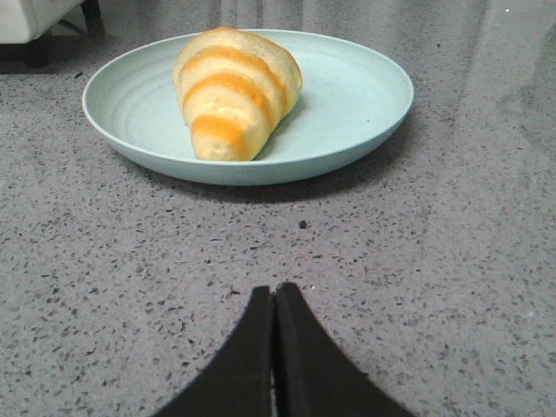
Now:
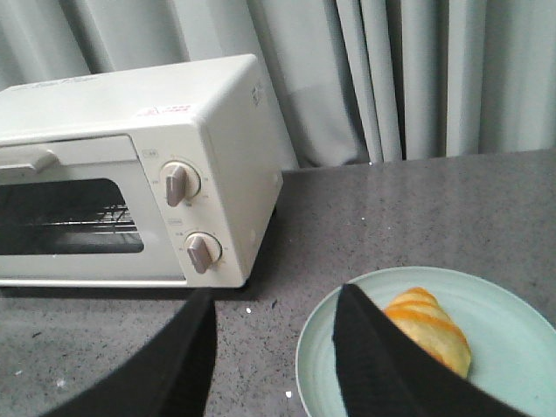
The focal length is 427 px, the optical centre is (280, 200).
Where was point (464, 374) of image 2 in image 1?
[292, 96]
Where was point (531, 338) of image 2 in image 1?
[366, 78]
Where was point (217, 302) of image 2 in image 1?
out of view
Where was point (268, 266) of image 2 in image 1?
[79, 50]
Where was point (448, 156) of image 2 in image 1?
out of view
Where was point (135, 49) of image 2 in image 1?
out of view
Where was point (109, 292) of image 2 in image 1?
out of view
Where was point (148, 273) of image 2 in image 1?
out of view
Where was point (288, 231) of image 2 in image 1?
[112, 27]
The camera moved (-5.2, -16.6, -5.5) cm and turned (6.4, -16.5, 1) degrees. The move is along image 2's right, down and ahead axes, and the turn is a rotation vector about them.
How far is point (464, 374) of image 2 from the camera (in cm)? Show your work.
Match in image 1: (292, 96)
Lens distortion: small
Without the rotation = (292, 96) rotated by (-6.4, 16.5, -1) degrees = (417, 140)
Disparity in y = 140 − 374 = -234 px
Pixels from centre = 140 − 200 = -60 px
Depth = (focal length × move down − pixels from centre × move ahead) / disparity = (427 × (-16.6) − (-60) × (-5.5)) / (-234) = (-7088.2 − 330) / (-234) = -7418.2 / (-234) = 31.7 cm
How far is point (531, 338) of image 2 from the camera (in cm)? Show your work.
Match in image 1: (366, 78)
Lens distortion: small
Without the rotation = (366, 78) rotated by (-6.4, 16.5, -1) degrees = (500, 116)
Disparity in y = 116 − 338 = -222 px
Pixels from centre = 116 − 200 = -84 px
Depth = (focal length × move down − pixels from centre × move ahead) / disparity = (427 × (-16.6) − (-84) × (-5.5)) / (-222) = (-7088.2 − 462) / (-222) = -7550.2 / (-222) = 34.0 cm
